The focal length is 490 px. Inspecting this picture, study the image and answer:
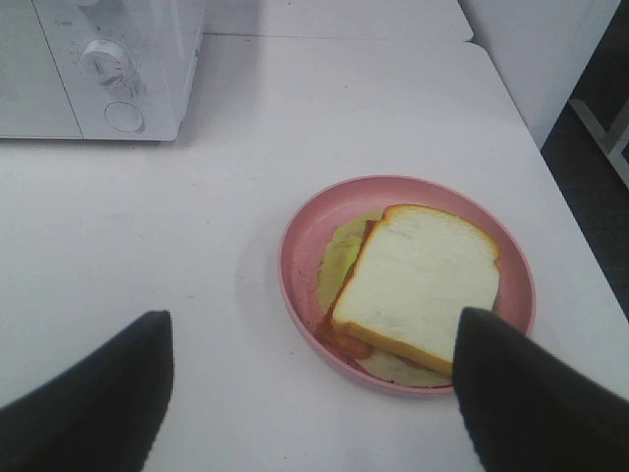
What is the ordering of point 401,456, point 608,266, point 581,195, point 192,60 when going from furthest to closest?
point 581,195
point 608,266
point 192,60
point 401,456

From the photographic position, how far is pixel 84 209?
463mm

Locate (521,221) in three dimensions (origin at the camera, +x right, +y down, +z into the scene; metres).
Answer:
(0.203, 0.005, 0.484)

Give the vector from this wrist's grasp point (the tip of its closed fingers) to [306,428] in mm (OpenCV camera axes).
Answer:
(-6, 116, 222)

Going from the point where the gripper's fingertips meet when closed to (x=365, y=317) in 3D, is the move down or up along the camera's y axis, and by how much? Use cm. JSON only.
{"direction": "down", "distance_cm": 4.0}

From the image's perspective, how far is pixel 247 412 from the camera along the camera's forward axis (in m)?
0.348

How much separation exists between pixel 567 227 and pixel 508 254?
0.103m

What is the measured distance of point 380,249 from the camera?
0.388 meters

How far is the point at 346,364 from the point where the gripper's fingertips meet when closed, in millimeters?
254

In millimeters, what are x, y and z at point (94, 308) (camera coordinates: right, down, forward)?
(-175, 73, 396)

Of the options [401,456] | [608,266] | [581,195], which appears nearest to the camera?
[401,456]

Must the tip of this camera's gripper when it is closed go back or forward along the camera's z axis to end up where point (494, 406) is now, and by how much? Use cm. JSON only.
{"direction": "back", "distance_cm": 2.0}

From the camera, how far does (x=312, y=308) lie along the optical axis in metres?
0.401

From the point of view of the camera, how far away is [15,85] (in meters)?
0.457

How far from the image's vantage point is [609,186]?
155.2 cm

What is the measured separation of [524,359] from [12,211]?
48.5 centimetres

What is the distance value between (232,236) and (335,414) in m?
0.183

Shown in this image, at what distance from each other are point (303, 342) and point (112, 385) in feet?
1.013

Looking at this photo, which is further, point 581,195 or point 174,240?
point 581,195

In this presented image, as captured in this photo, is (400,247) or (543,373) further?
(400,247)

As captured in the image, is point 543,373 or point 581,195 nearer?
point 543,373

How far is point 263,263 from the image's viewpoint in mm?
434

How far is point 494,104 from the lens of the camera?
0.614m

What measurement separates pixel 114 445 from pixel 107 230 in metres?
0.394

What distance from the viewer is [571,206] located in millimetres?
1484

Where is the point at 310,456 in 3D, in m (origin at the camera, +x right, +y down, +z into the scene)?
(-0.003, 0.161, 0.331)

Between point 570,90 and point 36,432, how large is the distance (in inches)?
24.17
